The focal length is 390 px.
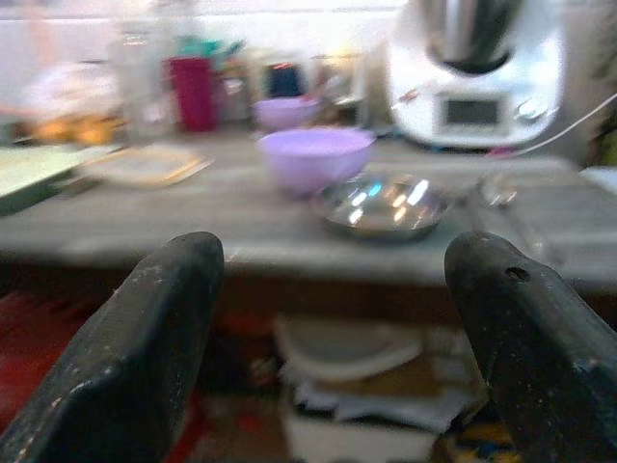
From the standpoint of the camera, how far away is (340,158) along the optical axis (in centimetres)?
43.0

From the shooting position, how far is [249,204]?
0.47 meters

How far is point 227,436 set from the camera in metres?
0.93

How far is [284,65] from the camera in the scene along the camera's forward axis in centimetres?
87.9

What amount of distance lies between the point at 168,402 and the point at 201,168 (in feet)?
1.82

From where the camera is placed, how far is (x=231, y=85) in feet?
2.95

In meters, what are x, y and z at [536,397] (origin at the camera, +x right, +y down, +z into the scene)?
(0.038, 0.029, 0.065)

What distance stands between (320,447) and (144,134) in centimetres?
71.0

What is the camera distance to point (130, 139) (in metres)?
0.69

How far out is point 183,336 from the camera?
7.4 centimetres

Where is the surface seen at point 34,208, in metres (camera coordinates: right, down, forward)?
(-0.334, -0.023, 0.469)

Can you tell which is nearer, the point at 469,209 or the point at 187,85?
the point at 469,209

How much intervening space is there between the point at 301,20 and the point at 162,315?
3.077 ft

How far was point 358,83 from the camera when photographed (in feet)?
2.83

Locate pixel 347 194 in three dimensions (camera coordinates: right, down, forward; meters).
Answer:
(0.041, -0.038, 0.442)

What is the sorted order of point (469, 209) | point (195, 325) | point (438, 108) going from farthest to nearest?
1. point (438, 108)
2. point (469, 209)
3. point (195, 325)

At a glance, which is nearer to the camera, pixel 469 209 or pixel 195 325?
pixel 195 325

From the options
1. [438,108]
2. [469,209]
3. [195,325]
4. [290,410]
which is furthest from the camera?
[290,410]

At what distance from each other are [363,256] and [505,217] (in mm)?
185

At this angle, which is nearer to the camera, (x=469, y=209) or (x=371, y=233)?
(x=371, y=233)

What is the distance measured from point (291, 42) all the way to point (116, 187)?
562 mm

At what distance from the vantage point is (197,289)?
8.1 cm

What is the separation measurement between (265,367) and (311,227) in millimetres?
661
